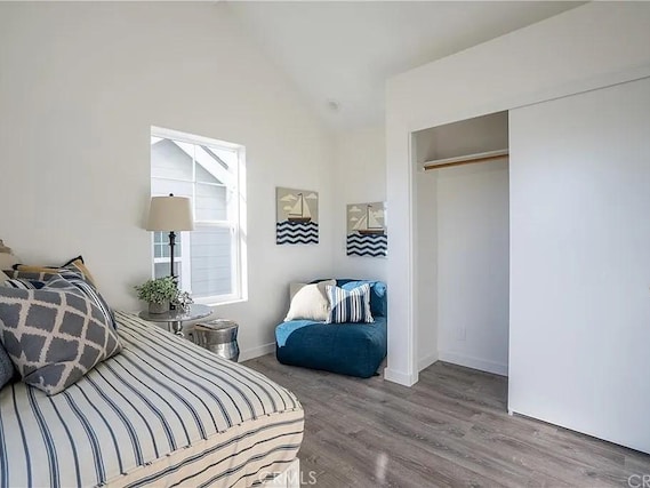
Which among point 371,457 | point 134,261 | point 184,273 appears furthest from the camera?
point 184,273

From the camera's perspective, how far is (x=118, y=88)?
8.44ft

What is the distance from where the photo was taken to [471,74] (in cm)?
245

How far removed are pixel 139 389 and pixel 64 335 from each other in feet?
1.14

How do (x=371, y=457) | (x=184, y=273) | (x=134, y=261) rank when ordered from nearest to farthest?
(x=371, y=457) < (x=134, y=261) < (x=184, y=273)

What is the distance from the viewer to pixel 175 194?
10.2 feet

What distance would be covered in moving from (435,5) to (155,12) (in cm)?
209

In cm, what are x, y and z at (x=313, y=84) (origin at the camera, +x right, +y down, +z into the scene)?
(-12, -163, 365)

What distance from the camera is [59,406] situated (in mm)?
991

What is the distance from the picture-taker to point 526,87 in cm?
223

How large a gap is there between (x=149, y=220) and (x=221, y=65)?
5.13 feet

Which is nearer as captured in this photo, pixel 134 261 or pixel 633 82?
pixel 633 82

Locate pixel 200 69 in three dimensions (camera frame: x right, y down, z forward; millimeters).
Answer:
(-1060, -1485, 3028)

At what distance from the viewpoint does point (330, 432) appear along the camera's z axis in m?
2.15

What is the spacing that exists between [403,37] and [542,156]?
4.52ft

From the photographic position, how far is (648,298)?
6.20 ft

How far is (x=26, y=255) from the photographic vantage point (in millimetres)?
2193

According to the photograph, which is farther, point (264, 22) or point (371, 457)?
point (264, 22)

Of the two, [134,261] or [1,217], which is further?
[134,261]

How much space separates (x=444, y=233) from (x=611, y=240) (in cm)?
145

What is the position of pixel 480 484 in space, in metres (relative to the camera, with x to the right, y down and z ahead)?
(0.73, 1.13, 1.69)

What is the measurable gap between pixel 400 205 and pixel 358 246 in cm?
123

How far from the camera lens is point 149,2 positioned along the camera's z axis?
2.71 m
